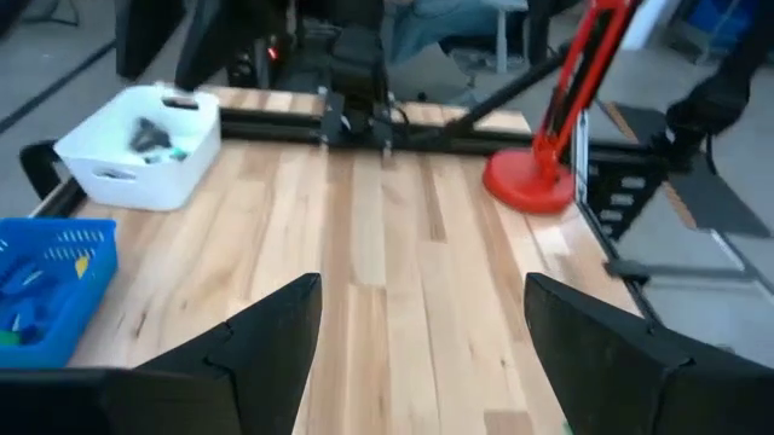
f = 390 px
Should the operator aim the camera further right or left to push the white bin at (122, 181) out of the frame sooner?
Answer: right
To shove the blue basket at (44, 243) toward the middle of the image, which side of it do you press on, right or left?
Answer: left
